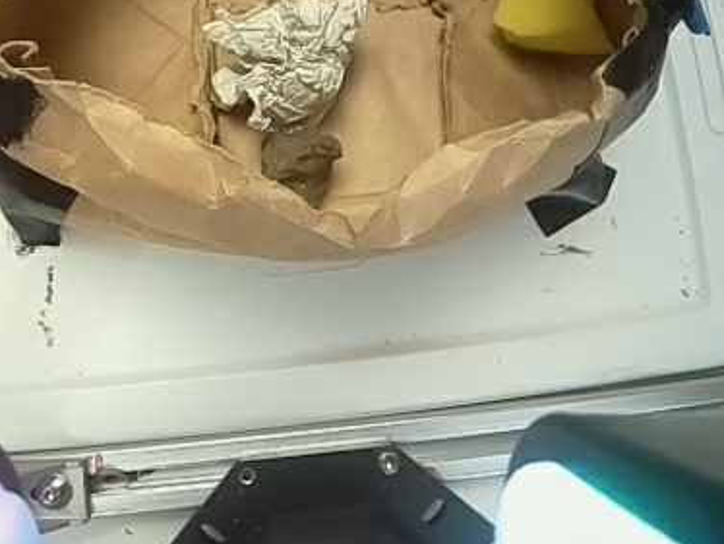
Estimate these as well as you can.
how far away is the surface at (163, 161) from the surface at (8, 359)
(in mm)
They're about 173 mm apart.
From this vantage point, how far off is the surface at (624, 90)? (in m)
Roughly 0.180 m from the viewpoint.
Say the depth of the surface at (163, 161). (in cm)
Maybe 16.0 cm.
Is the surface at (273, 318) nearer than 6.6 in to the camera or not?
no
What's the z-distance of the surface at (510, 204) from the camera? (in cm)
Close to 18.9 cm.
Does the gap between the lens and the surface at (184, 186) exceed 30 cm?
no
